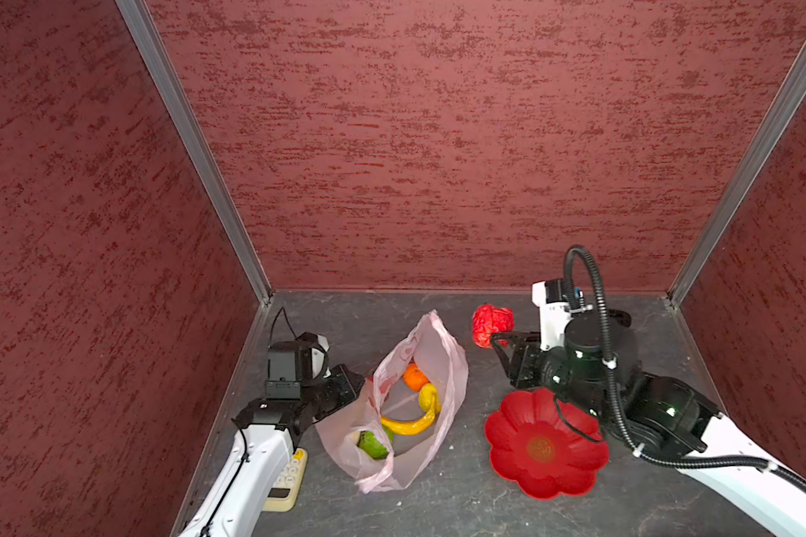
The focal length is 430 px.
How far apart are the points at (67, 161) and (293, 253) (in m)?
0.554
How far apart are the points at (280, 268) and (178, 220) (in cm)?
34.1
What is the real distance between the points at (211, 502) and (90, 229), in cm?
50.1
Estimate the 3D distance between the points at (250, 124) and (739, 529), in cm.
128.1
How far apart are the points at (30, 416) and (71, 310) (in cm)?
15.7
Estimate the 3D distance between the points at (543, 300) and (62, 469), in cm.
72.3
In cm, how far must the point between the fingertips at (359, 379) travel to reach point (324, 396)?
14.2
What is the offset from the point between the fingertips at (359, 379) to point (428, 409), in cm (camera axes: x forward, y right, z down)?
9.1, 13.0, 7.3
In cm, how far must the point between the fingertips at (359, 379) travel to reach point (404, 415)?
17.6
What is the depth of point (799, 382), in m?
0.840
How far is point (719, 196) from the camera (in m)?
1.037
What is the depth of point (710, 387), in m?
1.112
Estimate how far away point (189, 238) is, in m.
0.929
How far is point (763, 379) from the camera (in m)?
0.936
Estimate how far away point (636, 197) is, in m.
1.031
